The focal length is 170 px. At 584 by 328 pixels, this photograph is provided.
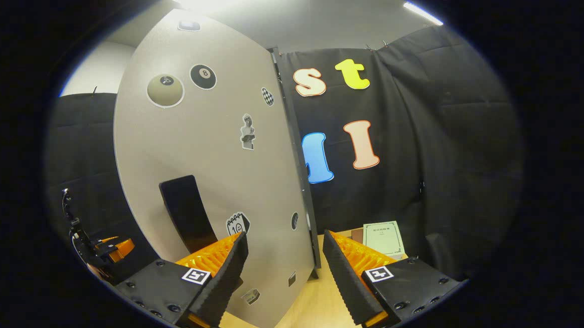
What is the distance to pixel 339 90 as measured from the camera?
33.81 inches

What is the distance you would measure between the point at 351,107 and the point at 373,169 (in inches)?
17.13

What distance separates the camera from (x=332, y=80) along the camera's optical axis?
855mm

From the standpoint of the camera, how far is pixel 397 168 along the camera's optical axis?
801 mm

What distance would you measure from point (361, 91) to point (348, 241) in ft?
3.396

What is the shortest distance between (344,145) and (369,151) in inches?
6.17

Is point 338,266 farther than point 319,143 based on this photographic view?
No

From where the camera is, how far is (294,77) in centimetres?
83.2

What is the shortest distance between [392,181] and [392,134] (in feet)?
1.041

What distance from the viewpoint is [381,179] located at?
0.863 meters

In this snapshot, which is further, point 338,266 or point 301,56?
point 301,56

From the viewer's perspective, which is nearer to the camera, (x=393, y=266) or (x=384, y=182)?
(x=393, y=266)

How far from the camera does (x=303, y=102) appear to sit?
838mm

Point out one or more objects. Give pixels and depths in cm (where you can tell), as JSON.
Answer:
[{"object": "calendar-style sticker", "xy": [237, 225]}, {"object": "black billiard-ball sticker", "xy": [203, 77]}, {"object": "cabinet door", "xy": [202, 183]}, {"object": "booklet", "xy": [383, 238], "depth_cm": 52.5}, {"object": "olive ball sticker", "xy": [165, 90]}, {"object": "black handle", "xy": [184, 214]}]

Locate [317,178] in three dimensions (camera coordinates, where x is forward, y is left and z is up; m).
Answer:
(0.859, -0.138, -0.089)

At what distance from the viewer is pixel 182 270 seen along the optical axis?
57mm

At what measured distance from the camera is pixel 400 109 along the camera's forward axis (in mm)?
756

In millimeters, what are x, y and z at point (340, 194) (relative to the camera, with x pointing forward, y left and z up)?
(874, -282, -197)
